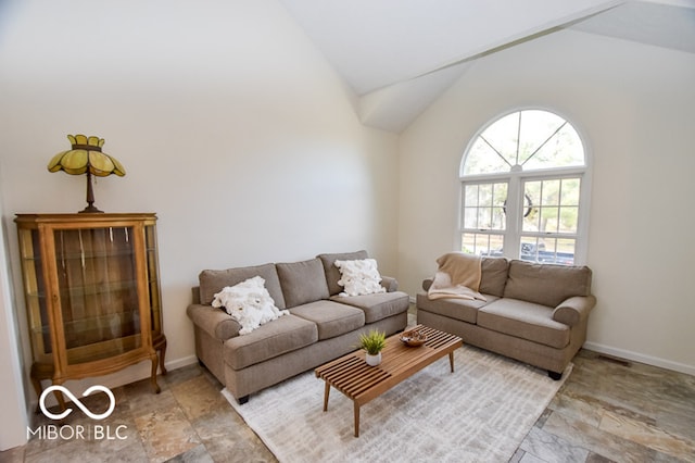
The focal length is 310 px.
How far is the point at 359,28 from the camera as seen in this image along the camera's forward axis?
316cm

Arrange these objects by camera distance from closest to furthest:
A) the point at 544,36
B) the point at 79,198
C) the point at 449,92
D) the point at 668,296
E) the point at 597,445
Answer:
the point at 597,445
the point at 79,198
the point at 668,296
the point at 544,36
the point at 449,92

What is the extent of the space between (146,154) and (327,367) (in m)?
2.26

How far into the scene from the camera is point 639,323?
2920 mm

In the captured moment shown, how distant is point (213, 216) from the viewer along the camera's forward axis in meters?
2.93

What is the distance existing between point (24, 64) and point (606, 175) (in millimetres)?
4891

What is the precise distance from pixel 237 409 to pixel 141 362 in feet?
3.45

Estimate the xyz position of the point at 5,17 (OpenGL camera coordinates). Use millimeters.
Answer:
(-2247, 1404, -2008)

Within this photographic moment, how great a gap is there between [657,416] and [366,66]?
405cm

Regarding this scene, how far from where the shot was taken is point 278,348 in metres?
2.37

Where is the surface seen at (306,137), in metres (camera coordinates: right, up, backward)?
(-0.48, 1.11, -3.61)

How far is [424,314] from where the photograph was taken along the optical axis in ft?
11.6

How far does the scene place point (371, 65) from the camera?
11.7ft

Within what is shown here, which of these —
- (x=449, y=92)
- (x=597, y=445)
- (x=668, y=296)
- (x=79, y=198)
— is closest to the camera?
(x=597, y=445)

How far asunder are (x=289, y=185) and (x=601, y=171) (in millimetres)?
3234

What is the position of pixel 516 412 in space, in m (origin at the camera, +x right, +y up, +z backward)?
(1.20, -1.28, -2.16)

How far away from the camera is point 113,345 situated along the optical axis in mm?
2309

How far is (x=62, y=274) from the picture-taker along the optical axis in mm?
2062

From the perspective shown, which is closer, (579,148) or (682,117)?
(682,117)

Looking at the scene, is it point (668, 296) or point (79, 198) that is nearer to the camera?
point (79, 198)

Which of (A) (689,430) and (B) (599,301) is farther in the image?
(B) (599,301)

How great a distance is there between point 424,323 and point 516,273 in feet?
3.82

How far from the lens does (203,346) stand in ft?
8.85
